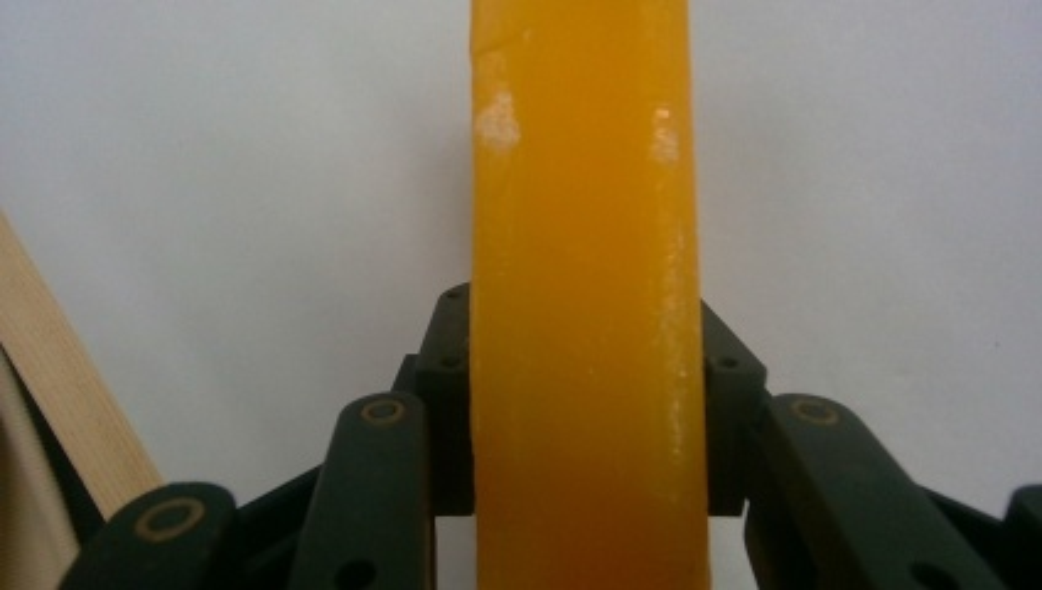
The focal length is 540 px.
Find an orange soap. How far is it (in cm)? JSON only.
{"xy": [588, 421], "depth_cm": 6.8}
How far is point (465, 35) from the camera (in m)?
0.137
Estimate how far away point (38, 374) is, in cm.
13.8
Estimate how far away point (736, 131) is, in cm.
13.3
